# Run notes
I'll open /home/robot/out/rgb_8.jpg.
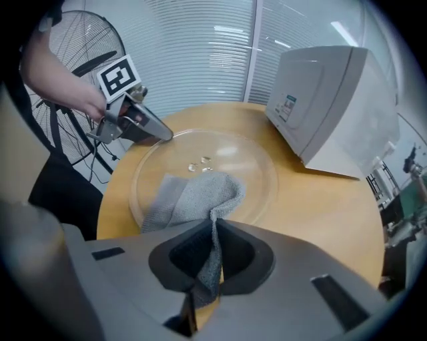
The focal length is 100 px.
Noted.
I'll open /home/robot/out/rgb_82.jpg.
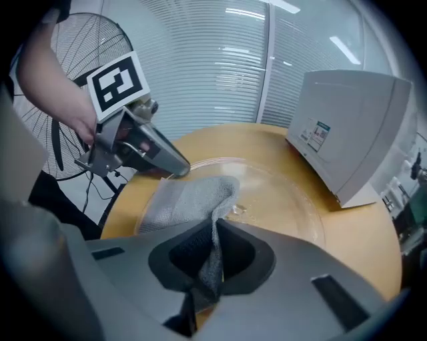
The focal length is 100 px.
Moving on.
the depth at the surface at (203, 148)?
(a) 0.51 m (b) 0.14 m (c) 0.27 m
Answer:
(c) 0.27 m
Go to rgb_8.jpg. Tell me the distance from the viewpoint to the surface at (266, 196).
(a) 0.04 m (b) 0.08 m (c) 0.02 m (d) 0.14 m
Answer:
(d) 0.14 m
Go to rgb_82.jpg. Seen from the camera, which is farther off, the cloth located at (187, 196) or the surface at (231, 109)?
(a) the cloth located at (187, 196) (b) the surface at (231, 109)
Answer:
(b) the surface at (231, 109)
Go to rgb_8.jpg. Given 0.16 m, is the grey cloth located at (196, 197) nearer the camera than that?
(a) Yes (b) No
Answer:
(a) Yes
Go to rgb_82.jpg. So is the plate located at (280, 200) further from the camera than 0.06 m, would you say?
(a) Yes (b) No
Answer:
(a) Yes
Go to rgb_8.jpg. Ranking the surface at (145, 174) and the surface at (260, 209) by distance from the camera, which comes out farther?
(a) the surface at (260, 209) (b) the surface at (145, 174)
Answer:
(b) the surface at (145, 174)
